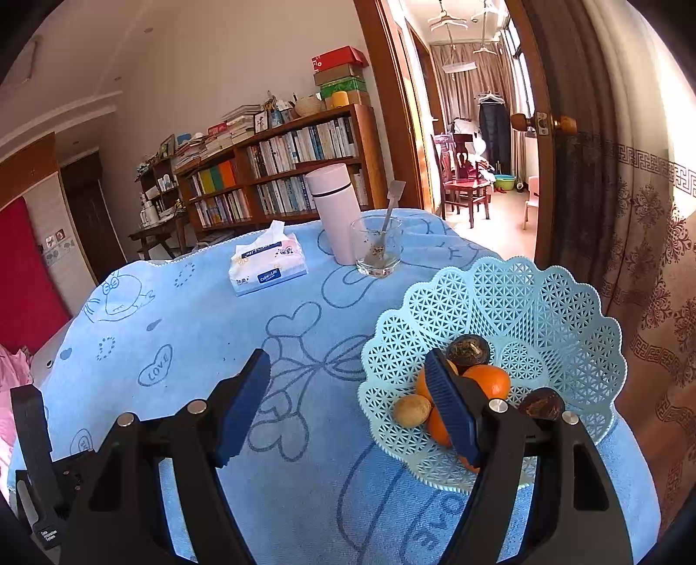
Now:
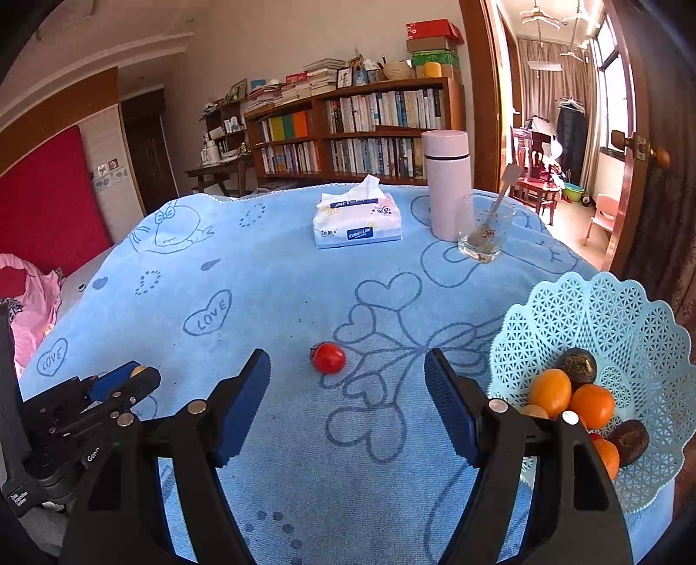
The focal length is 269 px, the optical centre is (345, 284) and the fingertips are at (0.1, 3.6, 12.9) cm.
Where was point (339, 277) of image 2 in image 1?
[253, 319]
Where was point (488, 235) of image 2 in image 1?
[378, 252]
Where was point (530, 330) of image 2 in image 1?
[412, 329]
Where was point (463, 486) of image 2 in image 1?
[363, 473]
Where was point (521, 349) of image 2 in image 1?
[405, 348]
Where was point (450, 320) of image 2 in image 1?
[345, 335]
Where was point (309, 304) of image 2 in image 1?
[230, 345]
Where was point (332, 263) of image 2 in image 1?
[247, 307]
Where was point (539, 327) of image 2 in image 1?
[422, 324]
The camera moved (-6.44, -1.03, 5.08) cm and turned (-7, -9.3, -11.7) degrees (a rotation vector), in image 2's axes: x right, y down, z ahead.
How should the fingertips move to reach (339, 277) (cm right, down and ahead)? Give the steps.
Match in image 1: (253, 319)
Lens distortion: too large to triangulate
Depth ≈ 33.0 cm
Right of the camera = (x − centre x) × depth / focal length = (339 − 345) × 33.0 / 269 = -0.7 cm
Down from the camera = (y − centre y) × depth / focal length = (277 − 284) × 33.0 / 269 = -0.9 cm
Offset = (right, down, depth) − fingertips = (-0.7, -0.9, 33.0) − (0.1, 3.6, 12.9) = (-0.8, -4.5, 20.1) cm
If I closed now, would that point be between the fingertips? no
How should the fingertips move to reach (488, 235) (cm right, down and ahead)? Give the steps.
Match in image 1: (378, 252)
Lens distortion: too large to triangulate
Depth ≈ 30.2 cm
Right of the camera ≈ 18.2 cm
Down from the camera ≈ -6.2 cm
Offset = (right, down, depth) − fingertips = (18.2, -6.2, 30.2) − (0.1, 3.6, 12.9) = (18.1, -9.8, 17.3) cm
If I closed now, would that point be between the fingertips? no
